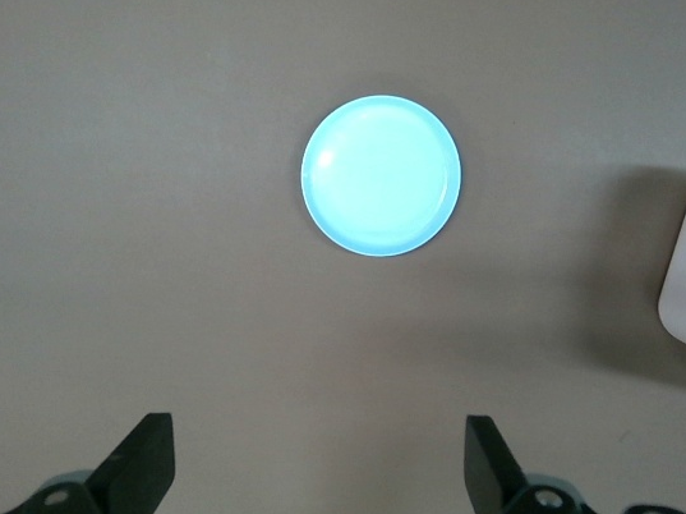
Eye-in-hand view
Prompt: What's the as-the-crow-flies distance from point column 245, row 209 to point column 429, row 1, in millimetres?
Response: 324 millimetres

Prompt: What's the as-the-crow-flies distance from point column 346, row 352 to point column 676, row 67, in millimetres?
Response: 518 millimetres

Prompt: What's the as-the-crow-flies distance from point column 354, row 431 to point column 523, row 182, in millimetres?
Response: 376 millimetres

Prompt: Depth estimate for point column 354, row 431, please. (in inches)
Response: 25.1 inches

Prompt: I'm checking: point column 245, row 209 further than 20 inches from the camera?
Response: Yep

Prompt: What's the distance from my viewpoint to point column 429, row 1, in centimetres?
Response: 56.7 centimetres

